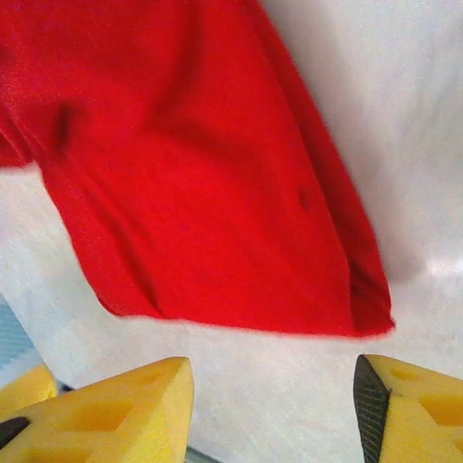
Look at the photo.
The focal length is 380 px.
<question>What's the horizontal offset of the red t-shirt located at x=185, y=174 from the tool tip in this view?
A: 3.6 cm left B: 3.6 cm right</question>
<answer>A</answer>
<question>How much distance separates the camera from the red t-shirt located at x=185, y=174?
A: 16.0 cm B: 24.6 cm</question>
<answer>A</answer>
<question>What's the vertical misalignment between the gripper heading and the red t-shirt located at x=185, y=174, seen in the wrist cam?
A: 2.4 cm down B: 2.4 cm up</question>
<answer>B</answer>
